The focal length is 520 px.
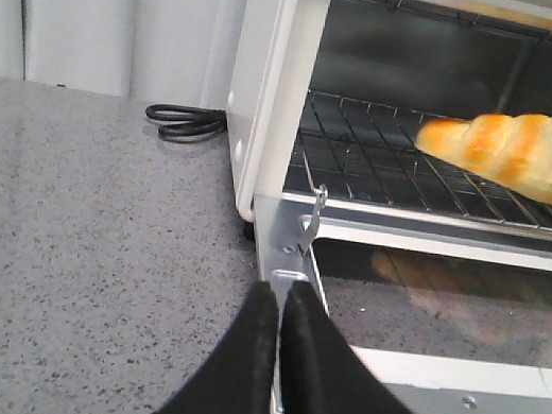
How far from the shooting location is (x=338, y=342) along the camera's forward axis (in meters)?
0.087

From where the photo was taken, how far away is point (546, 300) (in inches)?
14.55

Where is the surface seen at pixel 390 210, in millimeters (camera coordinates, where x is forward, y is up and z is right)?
(354, -2, 77)

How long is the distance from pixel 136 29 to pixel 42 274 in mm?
344

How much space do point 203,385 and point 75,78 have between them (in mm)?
548

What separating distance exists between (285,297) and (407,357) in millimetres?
157

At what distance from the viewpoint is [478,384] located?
233 mm

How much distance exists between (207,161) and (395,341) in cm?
23.9

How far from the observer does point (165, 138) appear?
19.36 inches

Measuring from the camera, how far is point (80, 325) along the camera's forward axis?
263 mm

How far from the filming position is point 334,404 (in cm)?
7.0

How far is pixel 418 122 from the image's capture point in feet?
1.762

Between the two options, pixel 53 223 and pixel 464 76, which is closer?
pixel 53 223

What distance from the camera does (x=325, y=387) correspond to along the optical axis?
0.243ft

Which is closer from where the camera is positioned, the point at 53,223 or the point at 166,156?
the point at 53,223

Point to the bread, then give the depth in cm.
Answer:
(527,154), 32.2 cm

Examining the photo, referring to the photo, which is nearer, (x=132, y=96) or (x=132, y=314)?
(x=132, y=314)

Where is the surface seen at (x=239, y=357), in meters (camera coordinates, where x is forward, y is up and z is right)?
(0.082, -0.023, -0.006)

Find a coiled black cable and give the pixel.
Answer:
(185,121)
